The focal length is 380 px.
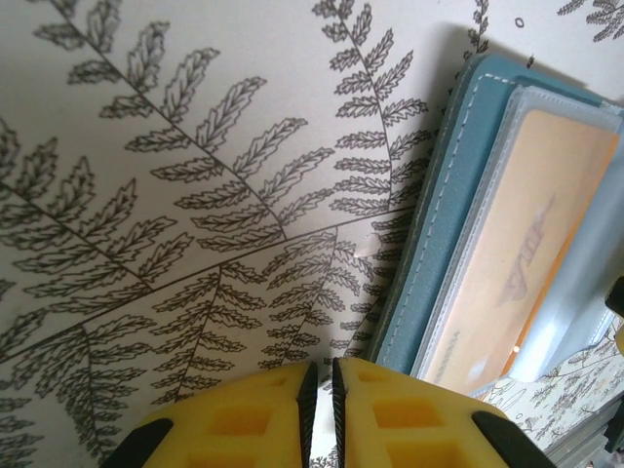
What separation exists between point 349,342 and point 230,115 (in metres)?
0.063

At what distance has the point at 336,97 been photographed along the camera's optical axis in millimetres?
65

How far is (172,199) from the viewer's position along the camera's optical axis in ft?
0.191

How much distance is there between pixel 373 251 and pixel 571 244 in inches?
2.84

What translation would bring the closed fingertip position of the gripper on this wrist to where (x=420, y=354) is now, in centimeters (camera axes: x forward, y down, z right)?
(0.2, -0.4, 2.5)

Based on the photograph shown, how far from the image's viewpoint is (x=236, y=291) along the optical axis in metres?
0.071

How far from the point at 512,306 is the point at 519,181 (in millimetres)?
44

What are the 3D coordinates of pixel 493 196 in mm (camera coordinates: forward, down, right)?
(82, -8, 39)

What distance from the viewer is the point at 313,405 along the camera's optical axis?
85mm

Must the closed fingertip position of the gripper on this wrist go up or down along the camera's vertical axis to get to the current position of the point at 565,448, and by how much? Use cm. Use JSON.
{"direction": "down", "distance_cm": 12.1}

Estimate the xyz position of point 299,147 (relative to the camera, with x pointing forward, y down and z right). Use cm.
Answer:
(6.6, -1.5, -0.3)

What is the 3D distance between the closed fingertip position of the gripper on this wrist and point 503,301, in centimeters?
5.5

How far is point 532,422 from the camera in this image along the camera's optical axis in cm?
20.8

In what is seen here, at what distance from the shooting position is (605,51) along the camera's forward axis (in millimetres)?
100

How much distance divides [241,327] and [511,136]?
0.066 m

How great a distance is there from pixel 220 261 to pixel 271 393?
2.7 centimetres

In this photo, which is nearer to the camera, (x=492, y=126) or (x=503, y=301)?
(x=492, y=126)

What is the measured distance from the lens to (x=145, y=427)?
0.202 ft

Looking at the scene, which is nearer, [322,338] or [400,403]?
[400,403]

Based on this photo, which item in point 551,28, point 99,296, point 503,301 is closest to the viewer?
point 99,296

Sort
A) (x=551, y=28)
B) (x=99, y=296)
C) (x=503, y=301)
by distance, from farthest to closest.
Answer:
1. (x=503, y=301)
2. (x=551, y=28)
3. (x=99, y=296)

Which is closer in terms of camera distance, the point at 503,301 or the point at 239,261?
the point at 239,261

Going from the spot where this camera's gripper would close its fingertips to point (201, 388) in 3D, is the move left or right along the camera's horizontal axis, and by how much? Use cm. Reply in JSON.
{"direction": "left", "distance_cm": 2.5}

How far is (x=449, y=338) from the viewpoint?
0.322 feet

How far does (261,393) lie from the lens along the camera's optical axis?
0.238 feet

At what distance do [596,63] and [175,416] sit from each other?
0.429 ft

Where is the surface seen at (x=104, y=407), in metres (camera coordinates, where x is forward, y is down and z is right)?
(0.067, 0.031, -0.038)
